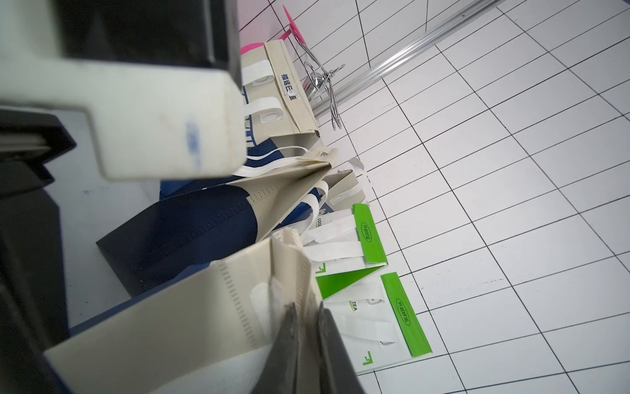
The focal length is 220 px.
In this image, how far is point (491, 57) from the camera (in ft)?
1.88

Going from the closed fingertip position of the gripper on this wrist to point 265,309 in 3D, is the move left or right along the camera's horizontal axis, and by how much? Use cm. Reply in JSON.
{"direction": "left", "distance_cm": 2.0}

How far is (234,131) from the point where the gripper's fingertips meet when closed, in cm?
7.9

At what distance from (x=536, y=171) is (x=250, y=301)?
0.64 m

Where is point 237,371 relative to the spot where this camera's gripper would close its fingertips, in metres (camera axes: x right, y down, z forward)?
(-0.032, 0.023, 0.005)

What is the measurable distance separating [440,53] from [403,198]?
0.42m

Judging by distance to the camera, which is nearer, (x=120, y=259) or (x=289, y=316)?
(x=289, y=316)

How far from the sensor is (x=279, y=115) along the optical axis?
1.026 feet

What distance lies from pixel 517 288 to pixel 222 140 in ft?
1.97

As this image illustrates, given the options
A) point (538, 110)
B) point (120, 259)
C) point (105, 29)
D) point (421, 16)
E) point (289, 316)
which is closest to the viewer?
point (105, 29)

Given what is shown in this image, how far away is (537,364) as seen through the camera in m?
0.39

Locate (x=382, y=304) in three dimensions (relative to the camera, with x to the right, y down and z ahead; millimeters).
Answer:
(127, 168, 367)

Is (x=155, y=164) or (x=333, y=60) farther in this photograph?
(x=333, y=60)

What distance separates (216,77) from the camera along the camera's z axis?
5.4 cm

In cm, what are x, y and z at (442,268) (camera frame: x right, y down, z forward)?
(30.4, 14.9, 49.0)

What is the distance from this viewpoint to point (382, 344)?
34.0 cm

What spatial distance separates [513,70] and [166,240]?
0.80m

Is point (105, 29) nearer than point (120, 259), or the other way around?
point (105, 29)

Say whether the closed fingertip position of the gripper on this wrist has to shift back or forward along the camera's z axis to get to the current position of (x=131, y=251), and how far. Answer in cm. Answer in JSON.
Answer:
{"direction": "forward", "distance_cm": 13.8}

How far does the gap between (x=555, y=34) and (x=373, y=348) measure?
786mm

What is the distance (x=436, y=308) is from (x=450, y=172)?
0.971 ft

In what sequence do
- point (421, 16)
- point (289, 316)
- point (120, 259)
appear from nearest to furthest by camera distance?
1. point (289, 316)
2. point (120, 259)
3. point (421, 16)

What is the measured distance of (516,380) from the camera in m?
0.40

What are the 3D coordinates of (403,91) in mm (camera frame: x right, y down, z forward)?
(289, -291, 651)

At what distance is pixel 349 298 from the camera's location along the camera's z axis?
380mm

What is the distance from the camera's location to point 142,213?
0.22m

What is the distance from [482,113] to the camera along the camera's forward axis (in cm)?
54.4
